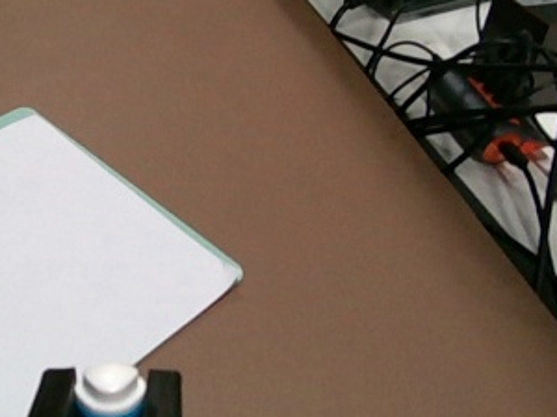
Q1. The spot at pixel (x=0, y=180) to the spot at pixel (x=453, y=197), how far? (in metres)
A1. 0.313 meters

Q2. Could you check if the spot at pixel (x=453, y=197) is closer to the camera than 1.1 meters?
A2. Yes

Q3. What is the distance between the spot at pixel (x=422, y=189) and the spot at pixel (x=177, y=225), measured point to point? (in metres)
A3. 0.180 meters

